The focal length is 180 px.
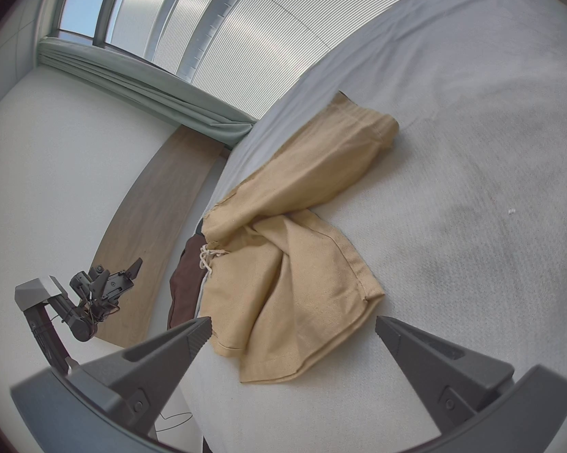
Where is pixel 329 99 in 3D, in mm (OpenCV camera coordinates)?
(94, -272, 323)

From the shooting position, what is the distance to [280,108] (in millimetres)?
719

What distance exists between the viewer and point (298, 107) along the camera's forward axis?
1.570ft

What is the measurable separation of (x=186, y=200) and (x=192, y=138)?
0.53 m

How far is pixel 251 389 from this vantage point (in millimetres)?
159

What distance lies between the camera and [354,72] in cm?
29.3

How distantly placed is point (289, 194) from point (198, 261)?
16.46 inches

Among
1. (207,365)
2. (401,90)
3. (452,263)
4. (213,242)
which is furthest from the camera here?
(213,242)

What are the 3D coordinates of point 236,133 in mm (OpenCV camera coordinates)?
(-338, -657, 1160)

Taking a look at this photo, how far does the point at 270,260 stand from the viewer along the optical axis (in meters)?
0.21

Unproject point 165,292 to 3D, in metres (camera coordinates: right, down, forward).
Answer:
(-0.641, 0.350, 0.819)

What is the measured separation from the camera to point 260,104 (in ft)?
3.60

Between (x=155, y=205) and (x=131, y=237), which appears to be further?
(x=155, y=205)

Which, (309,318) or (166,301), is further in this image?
(166,301)

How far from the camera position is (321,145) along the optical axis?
0.22 metres

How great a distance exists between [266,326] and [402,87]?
0.33 meters

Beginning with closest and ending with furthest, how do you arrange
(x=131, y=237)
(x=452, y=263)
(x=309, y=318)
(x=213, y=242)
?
1. (x=452, y=263)
2. (x=309, y=318)
3. (x=213, y=242)
4. (x=131, y=237)

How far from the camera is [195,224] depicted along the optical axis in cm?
103.1

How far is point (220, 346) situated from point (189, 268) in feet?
1.27

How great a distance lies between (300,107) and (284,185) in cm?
39.3

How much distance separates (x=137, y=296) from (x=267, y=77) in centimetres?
146.4

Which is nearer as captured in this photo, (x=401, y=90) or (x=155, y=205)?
(x=401, y=90)

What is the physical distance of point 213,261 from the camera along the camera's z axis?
365mm
